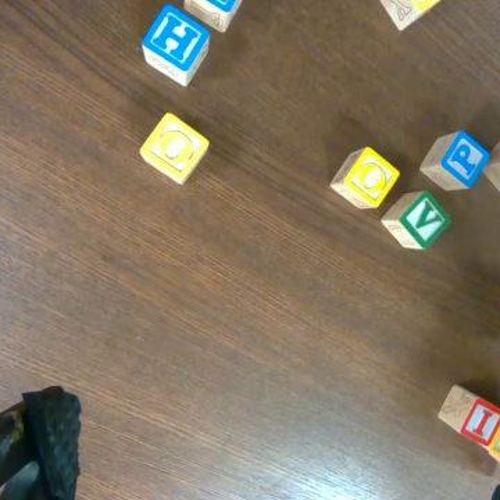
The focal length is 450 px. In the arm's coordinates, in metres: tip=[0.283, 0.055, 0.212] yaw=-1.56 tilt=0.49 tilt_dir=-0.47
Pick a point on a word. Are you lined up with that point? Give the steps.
Word: pixel (493, 427)
Where the gripper would land: (221, 289)
Offset right in the picture ≈ 0.200 m
Offset up in the picture ≈ -0.104 m
Picture right, in the arm's axes = (cos(yaw), sin(yaw)) = (cos(-1.56), sin(-1.56)) = (0.011, -1.000)
Picture up, in the arm's axes = (-sin(yaw), cos(yaw)) = (1.000, 0.011)
Move = offset right · picture right + offset up · picture up = 0.200 · (0.011, -1.000) + (-0.104) · (1.000, 0.011) = (-0.102, -0.201) m
Goal = tip + move = (0.283, 0.055) + (-0.102, -0.201) = (0.181, -0.146) m
Distance to move = √((-0.102)² + (-0.201)²) = 0.225 m
Lined up (within 0.02 m)? 0.225 ≥ 0.02, so no
